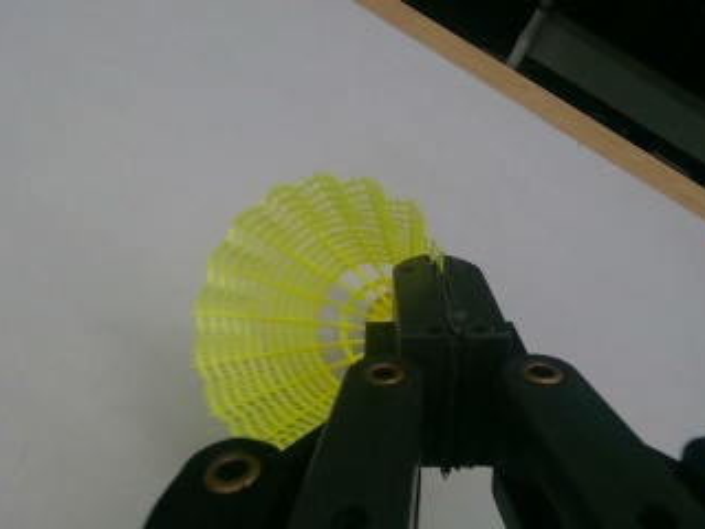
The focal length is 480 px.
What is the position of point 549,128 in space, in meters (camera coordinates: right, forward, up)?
(0.133, 0.311, 0.091)

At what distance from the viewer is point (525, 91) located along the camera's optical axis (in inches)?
14.75

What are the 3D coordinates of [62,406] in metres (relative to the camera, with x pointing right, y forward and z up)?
(-0.077, 0.134, -0.038)

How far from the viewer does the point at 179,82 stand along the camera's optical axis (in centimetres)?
23.0

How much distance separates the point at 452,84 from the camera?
0.31 meters

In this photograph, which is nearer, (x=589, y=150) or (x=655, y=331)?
(x=655, y=331)

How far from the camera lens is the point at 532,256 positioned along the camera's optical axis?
0.749 ft

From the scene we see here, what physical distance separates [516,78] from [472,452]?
37.7 cm

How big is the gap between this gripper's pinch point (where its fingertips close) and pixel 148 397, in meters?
0.09

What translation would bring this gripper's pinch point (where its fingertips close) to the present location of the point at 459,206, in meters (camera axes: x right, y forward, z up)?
(0.036, 0.124, 0.036)

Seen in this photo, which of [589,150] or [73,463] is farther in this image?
[589,150]

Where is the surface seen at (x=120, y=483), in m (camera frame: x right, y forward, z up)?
(-0.059, 0.126, -0.056)

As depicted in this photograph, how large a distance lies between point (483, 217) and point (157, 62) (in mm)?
173

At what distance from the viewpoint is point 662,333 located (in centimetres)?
22.3

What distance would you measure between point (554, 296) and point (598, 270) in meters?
0.04

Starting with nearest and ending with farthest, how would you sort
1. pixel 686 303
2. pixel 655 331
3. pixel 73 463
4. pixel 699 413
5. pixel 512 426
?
1. pixel 512 426
2. pixel 73 463
3. pixel 699 413
4. pixel 655 331
5. pixel 686 303

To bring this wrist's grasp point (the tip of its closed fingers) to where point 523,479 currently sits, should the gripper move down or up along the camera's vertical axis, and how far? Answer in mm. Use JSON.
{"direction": "down", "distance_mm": 24}

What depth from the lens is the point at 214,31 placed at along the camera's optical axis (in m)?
0.27

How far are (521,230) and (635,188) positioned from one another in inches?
4.86

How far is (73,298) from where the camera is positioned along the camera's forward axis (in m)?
0.15

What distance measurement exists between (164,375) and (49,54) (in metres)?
0.16

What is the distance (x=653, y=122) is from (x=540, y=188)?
145.3cm

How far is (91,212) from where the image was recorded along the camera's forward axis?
173 millimetres

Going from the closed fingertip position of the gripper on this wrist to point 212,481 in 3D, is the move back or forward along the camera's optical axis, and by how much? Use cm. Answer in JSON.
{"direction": "back", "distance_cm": 5.5}

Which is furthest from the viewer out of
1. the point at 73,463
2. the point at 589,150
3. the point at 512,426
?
the point at 589,150

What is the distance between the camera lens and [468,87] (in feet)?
1.02
